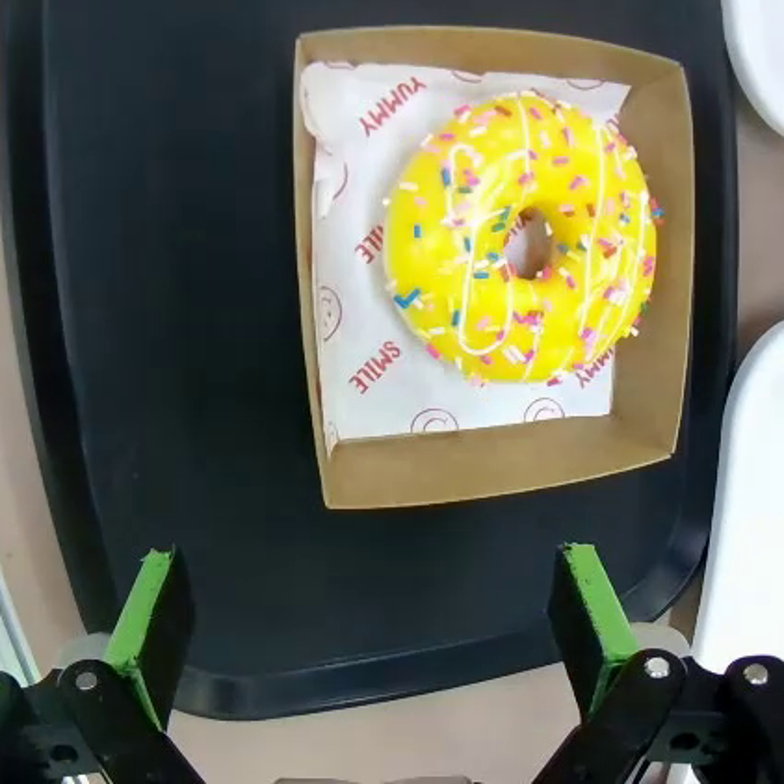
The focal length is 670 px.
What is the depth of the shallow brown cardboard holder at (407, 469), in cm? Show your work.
Physical span ~ 15.3 cm
Edge pixels: (489, 30), (503, 492)
Apparent span = sqrt((503 - 489)**2 + (492 - 30)**2) = 462 px
Depth = focal length * physical span / apparent span = 670 * 15.3 / 462 = 22.2 cm
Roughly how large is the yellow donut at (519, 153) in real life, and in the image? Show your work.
Physical span ~ 9.2 cm
Edge pixels: (522, 91), (522, 381)
Apparent span = 381 - 91 = 290 px
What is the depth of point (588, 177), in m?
0.196
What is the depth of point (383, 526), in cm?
25.0
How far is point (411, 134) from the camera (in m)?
0.219
